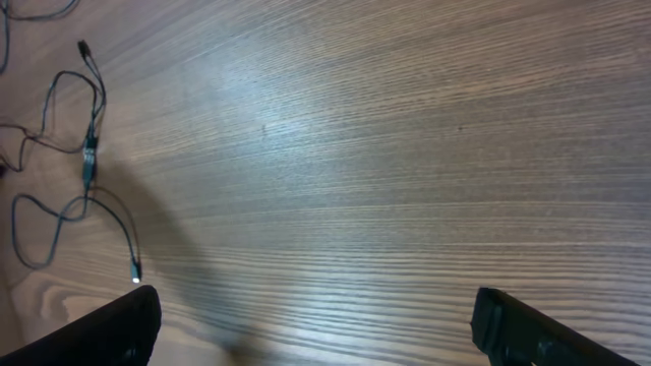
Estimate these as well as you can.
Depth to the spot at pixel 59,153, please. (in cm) 52.3 cm
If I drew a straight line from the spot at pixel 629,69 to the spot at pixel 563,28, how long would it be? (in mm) 49 mm
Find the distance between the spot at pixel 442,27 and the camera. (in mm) 259 mm
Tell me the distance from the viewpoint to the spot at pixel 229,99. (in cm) 36.1 cm
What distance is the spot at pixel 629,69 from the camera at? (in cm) 21.7 cm
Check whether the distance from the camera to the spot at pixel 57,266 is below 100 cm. yes
